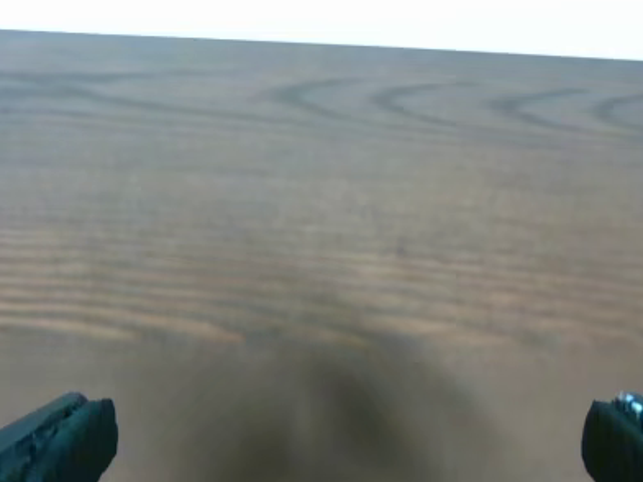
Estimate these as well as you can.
| depth to the point at (407, 371) | 29.7 cm |
| depth to the point at (602, 469) | 9.2 cm |
| depth to the point at (251, 184) | 39.9 cm |
| depth to the point at (517, 458) | 26.3 cm |
| depth to the point at (300, 254) | 35.3 cm |
| depth to the point at (391, 450) | 26.7 cm |
| the point at (220, 76) depth from viewpoint | 49.8 cm |
